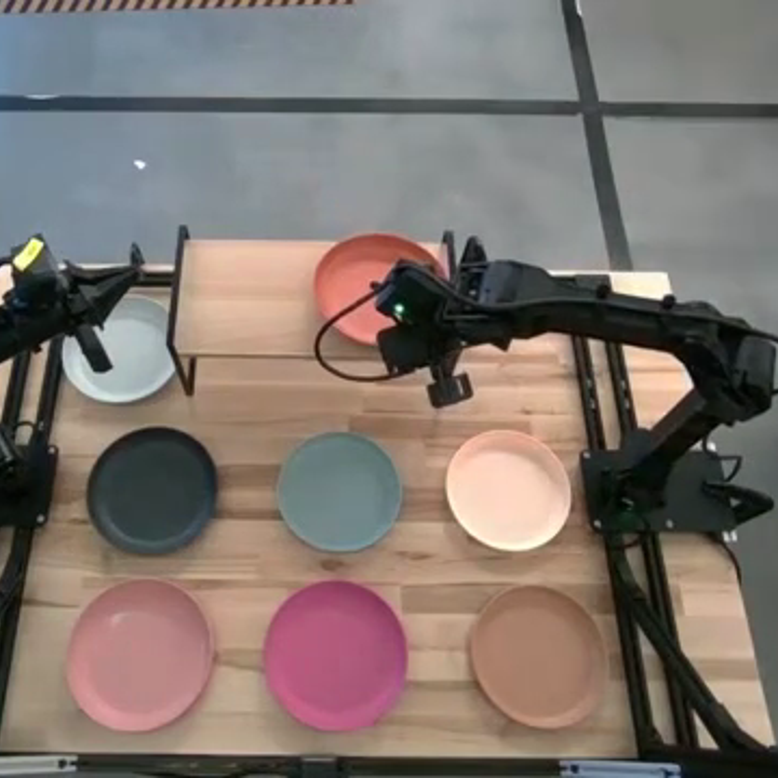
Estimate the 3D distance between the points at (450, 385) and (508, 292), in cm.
19.6
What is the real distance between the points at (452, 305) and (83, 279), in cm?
41.1
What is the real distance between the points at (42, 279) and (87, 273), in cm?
8.6
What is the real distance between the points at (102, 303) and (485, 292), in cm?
42.7
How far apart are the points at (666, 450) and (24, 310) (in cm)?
77.3
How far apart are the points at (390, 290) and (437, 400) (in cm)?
17.9
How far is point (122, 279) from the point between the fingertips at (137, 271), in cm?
2.5
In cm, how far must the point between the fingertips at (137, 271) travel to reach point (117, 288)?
3.3
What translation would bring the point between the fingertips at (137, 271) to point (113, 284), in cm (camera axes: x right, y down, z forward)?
-2.2, 1.8, -2.2
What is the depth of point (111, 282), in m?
0.783
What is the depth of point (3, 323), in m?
0.738
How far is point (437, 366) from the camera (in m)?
0.891
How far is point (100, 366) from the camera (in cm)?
74.8
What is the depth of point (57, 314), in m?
0.744
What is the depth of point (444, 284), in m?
0.748
